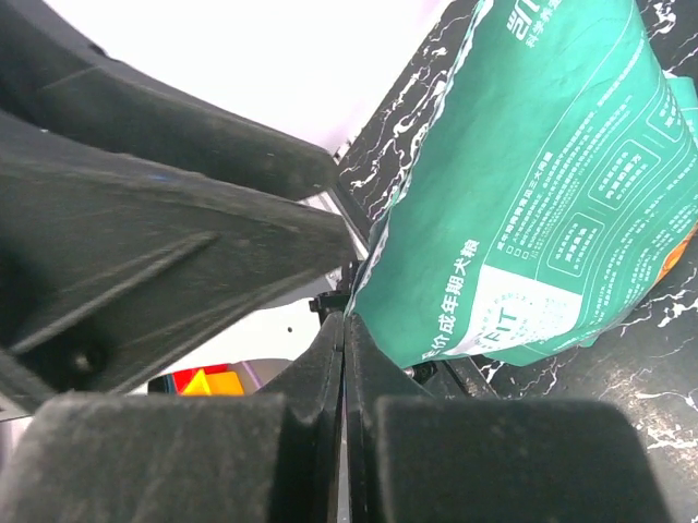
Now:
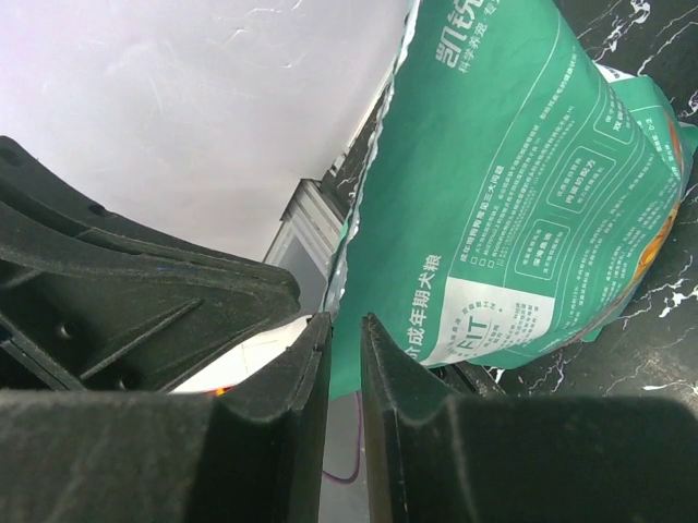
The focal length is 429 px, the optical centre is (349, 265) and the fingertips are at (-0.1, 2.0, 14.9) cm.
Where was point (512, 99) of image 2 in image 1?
[573, 81]
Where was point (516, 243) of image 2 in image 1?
[552, 236]
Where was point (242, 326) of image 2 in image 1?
[272, 278]
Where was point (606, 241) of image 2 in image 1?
[636, 241]
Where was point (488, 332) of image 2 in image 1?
[516, 325]
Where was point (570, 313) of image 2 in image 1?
[595, 312]
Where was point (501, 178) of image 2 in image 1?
[548, 165]
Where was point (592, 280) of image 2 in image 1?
[618, 281]
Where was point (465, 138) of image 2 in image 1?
[520, 119]
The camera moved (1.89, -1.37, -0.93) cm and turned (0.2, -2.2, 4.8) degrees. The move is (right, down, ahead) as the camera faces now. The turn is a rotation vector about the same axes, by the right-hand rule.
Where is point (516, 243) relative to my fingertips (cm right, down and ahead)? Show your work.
Same point in image 1: (552, 236)
Lens distortion: small
Corrected for the turn = (552, 236) rotated by (-0.2, 2.2, -4.8) degrees = (569, 219)
Parallax in x = 569 - 516 = 53 px
Pixels from centre = 569 - 349 = 220 px
Depth = (focal length * move right - pixels from centre * move ahead) / parallax = (429 * 1.89 - 220 * (-0.93)) / 53 = (810.81 - (-204.6)) / 53 = 1015.41 / 53 = 19.2 cm
Right of the camera = (x - centre x) * depth / focal length = (516 - 349) * 19.2 / 429 = 7.5 cm
Down from the camera = (y - centre y) * depth / focal length = (243 - 265) * 19.2 / 429 = -1.0 cm
From the fingertips = (right, down, depth) - fingertips = (7.5, -1.0, 19.2) - (-0.1, 2.0, 14.9) = (7.6, -3.0, 4.3) cm
Would closing now pinch that exact spot? no
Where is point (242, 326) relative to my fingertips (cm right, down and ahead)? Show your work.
Same point in image 1: (272, 278)
Lens distortion: small
Corrected for the turn = (272, 278) rotated by (-0.2, 2.2, -4.8) degrees = (290, 285)
Parallax in x = 290 - 242 = 48 px
Pixels from centre = 290 - 349 = -59 px
Depth = (focal length * move right - pixels from centre * move ahead) / parallax = (429 * 1.89 - (-59) * (-0.93)) / 48 = (810.81 - 54.87) / 48 = 755.94 / 48 = 15.7 cm
Right of the camera = (x - centre x) * depth / focal length = (242 - 349) * 15.7 / 429 = -3.9 cm
Down from the camera = (y - centre y) * depth / focal length = (326 - 265) * 15.7 / 429 = 2.2 cm
From the fingertips = (right, down, depth) - fingertips = (-3.9, 2.2, 15.7) - (-0.1, 2.0, 14.9) = (-3.8, 0.2, 0.8) cm
Would closing now pinch that exact spot? maybe
